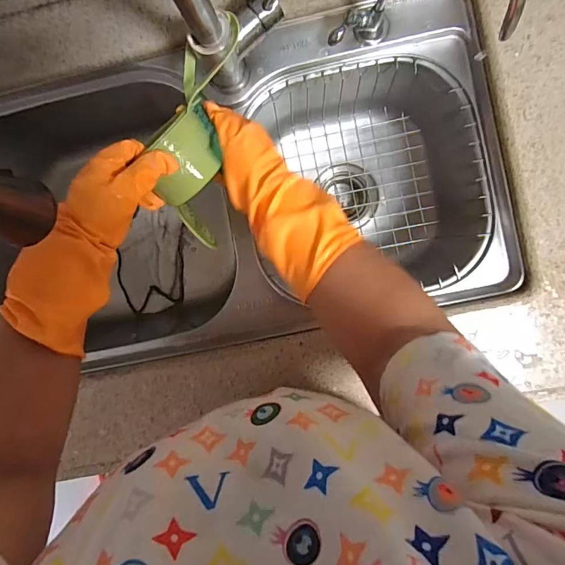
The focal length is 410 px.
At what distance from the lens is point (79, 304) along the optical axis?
33.6 centimetres

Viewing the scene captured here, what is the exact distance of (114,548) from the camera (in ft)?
0.679

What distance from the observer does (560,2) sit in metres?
0.435

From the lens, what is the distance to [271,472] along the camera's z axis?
0.237 metres

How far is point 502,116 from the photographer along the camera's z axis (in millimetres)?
458

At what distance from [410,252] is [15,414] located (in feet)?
1.651

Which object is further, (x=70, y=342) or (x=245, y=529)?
(x=70, y=342)

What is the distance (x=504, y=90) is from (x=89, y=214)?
18.19 inches

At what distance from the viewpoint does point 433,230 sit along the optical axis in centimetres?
59.7

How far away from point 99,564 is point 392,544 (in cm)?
13.6

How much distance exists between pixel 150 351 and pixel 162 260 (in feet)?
0.744

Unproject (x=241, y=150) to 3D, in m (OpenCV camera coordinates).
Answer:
(-0.041, -0.130, 0.382)

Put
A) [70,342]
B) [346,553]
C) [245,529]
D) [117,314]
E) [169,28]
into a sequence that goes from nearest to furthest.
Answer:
1. [346,553]
2. [245,529]
3. [70,342]
4. [169,28]
5. [117,314]

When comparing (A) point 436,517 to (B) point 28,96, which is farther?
(B) point 28,96

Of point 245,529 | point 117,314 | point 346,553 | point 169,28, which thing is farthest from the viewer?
point 117,314

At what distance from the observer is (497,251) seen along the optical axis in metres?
0.511

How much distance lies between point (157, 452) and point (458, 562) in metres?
0.164

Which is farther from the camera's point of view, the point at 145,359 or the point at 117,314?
the point at 117,314

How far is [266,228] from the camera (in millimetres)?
382

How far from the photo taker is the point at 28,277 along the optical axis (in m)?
0.317

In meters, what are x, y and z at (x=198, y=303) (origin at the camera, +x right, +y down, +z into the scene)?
(-0.149, 0.031, 0.718)

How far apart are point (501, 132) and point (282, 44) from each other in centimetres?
28.0

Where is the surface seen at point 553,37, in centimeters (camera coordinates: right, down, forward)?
(30.1, -27.6, 43.8)
